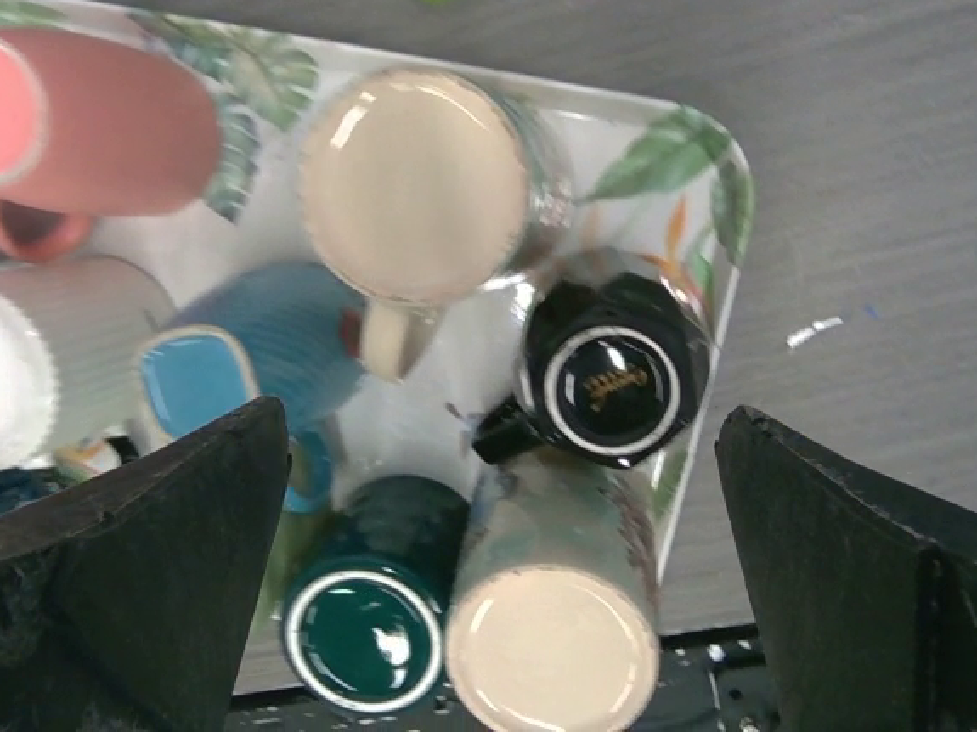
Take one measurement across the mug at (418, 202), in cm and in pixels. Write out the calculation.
True span ≈ 7.4 cm
Edges: (332, 103), (490, 286)
Span in pixels = √((490 − 332)² + (286 − 103)²) = 242 px
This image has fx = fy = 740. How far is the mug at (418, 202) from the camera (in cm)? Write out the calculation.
Depth = focal length × true span / span in pixels = 740 × 7.4 / 242 = 22.6 cm
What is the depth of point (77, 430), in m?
0.333
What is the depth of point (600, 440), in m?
0.263
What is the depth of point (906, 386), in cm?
36.0
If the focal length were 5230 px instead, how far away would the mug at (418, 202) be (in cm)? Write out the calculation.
Depth = focal length × true span / span in pixels = 5230 × 7.4 / 242 = 159.9 cm
